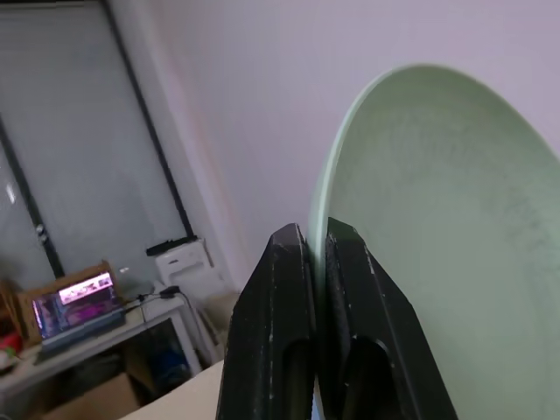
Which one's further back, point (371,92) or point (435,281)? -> Point (435,281)
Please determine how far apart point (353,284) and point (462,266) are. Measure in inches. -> 4.2 inches
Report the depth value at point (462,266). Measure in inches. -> 5.9 inches
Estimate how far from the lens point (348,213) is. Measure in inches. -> 4.6 inches
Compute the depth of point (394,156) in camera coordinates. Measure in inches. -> 5.3 inches
